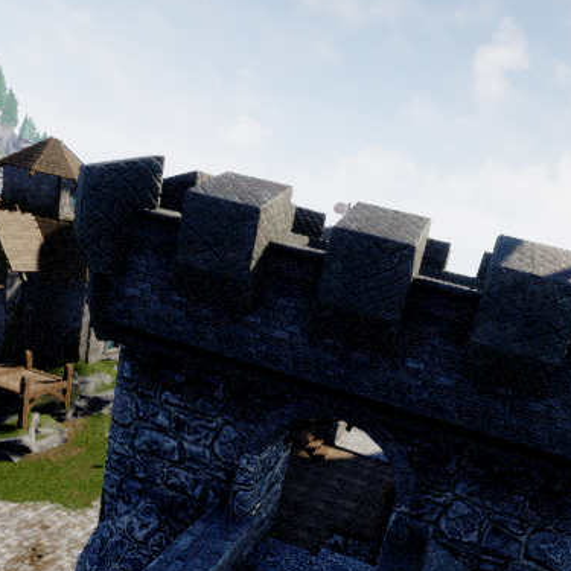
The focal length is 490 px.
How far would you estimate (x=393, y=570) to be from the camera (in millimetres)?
7557

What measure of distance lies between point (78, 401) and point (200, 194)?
92.0ft

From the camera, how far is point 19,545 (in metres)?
22.3

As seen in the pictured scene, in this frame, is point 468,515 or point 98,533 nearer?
point 468,515

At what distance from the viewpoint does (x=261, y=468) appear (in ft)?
31.7

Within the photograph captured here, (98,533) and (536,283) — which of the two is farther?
(98,533)

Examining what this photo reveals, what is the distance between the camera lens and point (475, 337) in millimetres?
6966

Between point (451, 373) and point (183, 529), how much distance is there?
6.71 metres

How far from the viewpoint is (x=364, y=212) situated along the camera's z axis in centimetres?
833

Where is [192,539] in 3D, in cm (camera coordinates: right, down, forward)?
(-168, 468, 867)

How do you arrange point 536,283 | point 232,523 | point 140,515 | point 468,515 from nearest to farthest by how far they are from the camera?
point 536,283
point 468,515
point 232,523
point 140,515

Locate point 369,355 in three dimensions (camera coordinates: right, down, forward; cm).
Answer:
(145, 122, 810)

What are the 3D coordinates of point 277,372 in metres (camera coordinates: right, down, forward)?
(-0.10, 1.59, 8.68)

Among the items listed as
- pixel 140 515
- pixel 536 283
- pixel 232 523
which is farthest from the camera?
pixel 140 515

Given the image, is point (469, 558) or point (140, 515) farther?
point (140, 515)

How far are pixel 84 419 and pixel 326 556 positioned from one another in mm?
25766

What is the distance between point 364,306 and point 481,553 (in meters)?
5.14

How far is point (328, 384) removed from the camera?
833 cm

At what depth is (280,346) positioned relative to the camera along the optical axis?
28.5 feet

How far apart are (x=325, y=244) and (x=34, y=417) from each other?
22.2 metres

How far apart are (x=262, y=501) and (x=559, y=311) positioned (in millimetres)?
7316

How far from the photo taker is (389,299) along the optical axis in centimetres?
743

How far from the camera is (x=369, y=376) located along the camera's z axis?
319 inches
